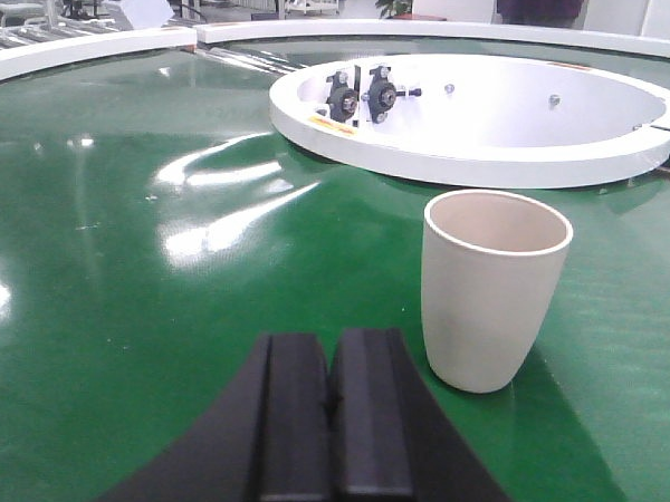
* **camera range to the point at 56,367:** 33.1 cm
* **the point at 438,409 observed depth:** 9.5 cm
* **farther of the point at 351,36 and the point at 182,204:** the point at 351,36
